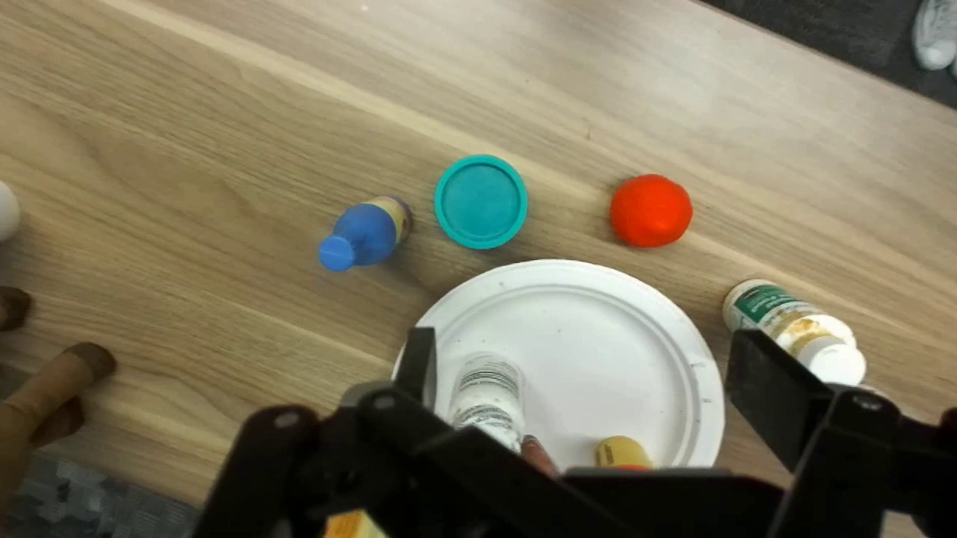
(1) Do you think the teal lid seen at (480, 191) is too wide for the gripper fingers if they open to 6.9 cm?
(1) No
(2) Yes
Solution: 1
(2) If we moved the white bottle seen at (812, 335) instead of the camera, which way sideways would it need to go to be horizontally centred in the photo?
(1) left
(2) right
Solution: 1
(3) As seen in the frame, should the white plate seen at (606, 346) be carried up or down to reach the teal lid?
(1) up
(2) down
Solution: 1
(4) Horizontal position check: is the slim blue bottle seen at (374, 225) right or left of the white bottle seen at (812, 335) in the image?
(1) left
(2) right
Solution: 1
(5) If the robot picked up the white plate seen at (606, 346), would it need to carry it left or right to reach the white bottle seen at (812, 335)?
(1) left
(2) right
Solution: 2
(6) To get to the white bottle seen at (812, 335), must the teal lid move right or left in the picture?
(1) right
(2) left
Solution: 1
(7) Using the slim blue bottle seen at (374, 225) as the anchor, which vertical direction in the image is the white bottle seen at (812, 335)? Select up or down.
(1) up
(2) down
Solution: 2
